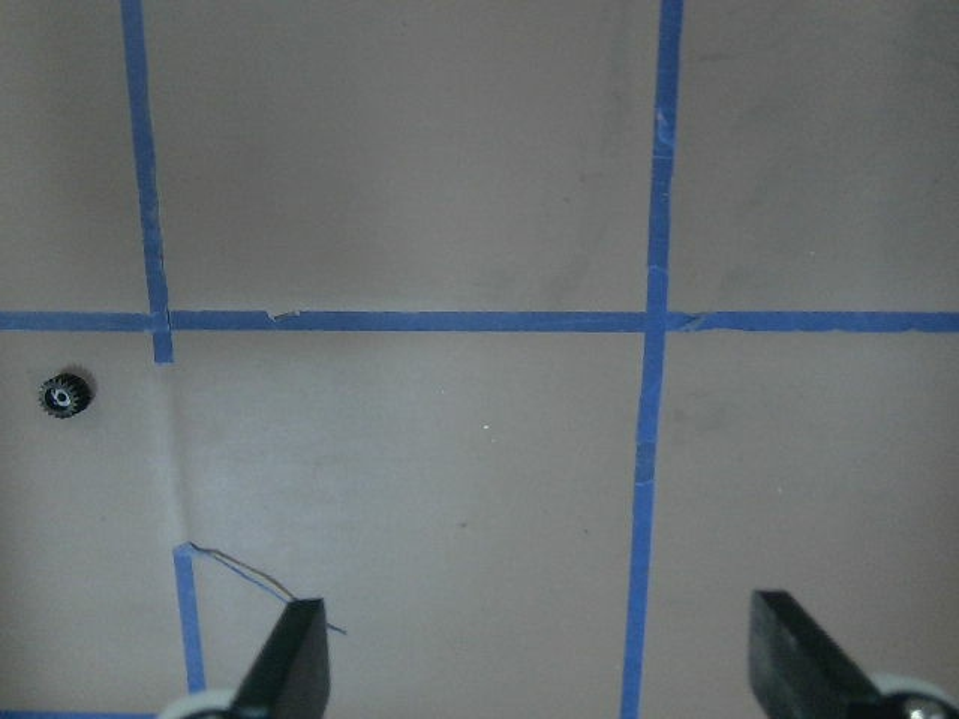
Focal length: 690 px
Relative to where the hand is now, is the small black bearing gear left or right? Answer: Looks like left.
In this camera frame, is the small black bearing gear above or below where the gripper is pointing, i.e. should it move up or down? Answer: Direction: up.
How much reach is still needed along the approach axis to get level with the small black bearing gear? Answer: 0.198 m from the fingertips.
